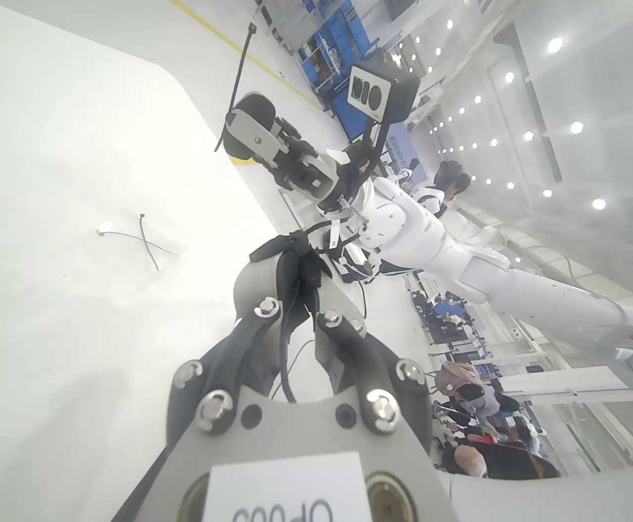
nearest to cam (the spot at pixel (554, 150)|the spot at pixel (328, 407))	The spot at pixel (328, 407)
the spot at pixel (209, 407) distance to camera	59 mm
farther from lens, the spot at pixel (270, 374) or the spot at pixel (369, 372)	The spot at pixel (270, 374)
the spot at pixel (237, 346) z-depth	77 mm
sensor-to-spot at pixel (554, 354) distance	4682 mm
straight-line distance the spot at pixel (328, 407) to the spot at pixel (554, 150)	6777 mm
